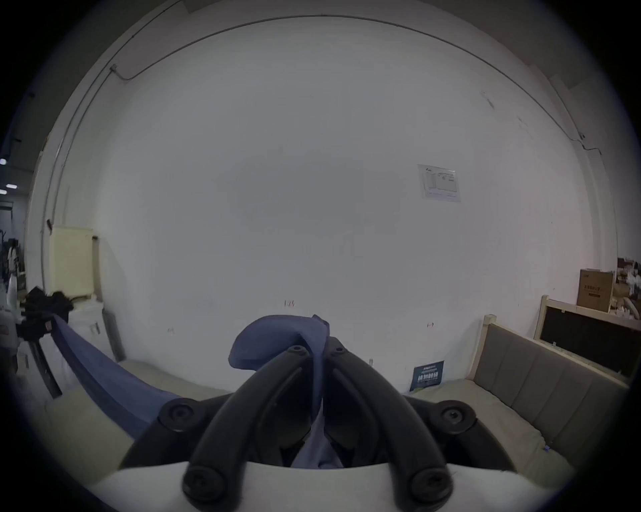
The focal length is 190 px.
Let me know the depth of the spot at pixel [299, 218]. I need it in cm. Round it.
Roughly 71 cm.
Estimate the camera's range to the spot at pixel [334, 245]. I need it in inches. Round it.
The depth is 28 in.
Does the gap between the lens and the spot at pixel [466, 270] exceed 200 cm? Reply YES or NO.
NO.
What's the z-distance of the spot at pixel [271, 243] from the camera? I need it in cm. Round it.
It's roughly 71 cm from the lens.
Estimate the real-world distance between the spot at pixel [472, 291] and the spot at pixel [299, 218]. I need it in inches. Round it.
They're about 34 in apart.
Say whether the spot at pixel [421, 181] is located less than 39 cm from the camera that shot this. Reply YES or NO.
NO.
